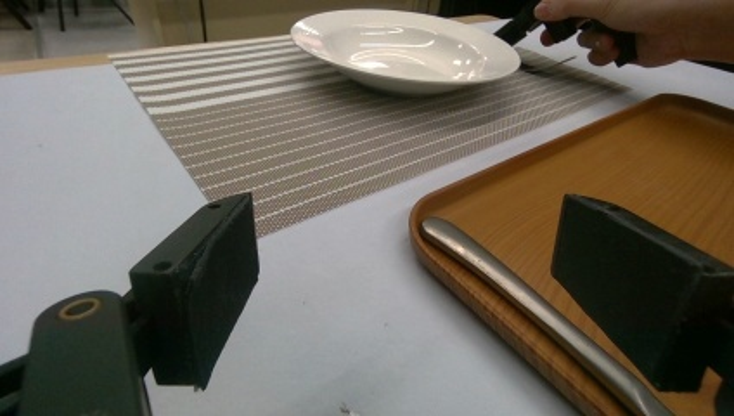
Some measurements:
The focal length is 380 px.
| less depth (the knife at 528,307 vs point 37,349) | point 37,349 |
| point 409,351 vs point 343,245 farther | point 343,245 |
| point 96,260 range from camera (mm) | 168 |
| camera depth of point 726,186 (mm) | 260 |
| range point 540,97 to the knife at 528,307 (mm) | 280 |
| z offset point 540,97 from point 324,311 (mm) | 210 |
